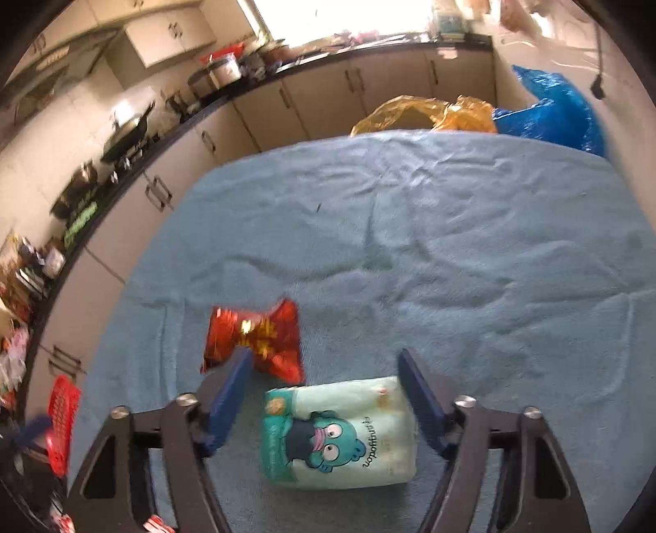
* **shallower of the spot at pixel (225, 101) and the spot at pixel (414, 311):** spot at pixel (414, 311)
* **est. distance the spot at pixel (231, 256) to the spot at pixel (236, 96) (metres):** 1.447
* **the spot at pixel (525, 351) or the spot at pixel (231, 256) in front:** spot at pixel (525, 351)
